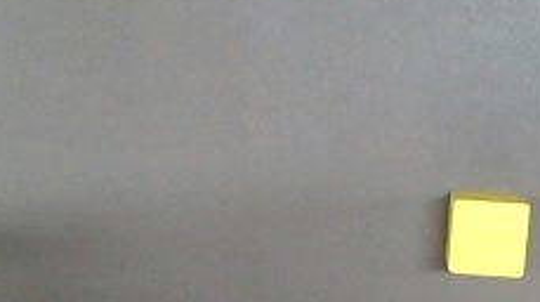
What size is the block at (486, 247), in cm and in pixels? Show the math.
Actual span ≈ 5.4 cm
Edges: (484, 277), (490, 195)
Span in pixels = √((490 − 484)² + (277 − 195)²) = 82 px
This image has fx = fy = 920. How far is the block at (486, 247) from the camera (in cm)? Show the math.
Depth = focal length × actual span ÷ span in pixels = 920 × 5.4 ÷ 82 = 60.6 cm
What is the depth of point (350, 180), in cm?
63.7
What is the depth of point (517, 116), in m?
0.63
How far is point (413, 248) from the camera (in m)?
0.65
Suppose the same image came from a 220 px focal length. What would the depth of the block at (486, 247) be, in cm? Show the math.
Depth = focal length × actual span ÷ span in pixels = 220 × 5.4 ÷ 82 = 14.5 cm
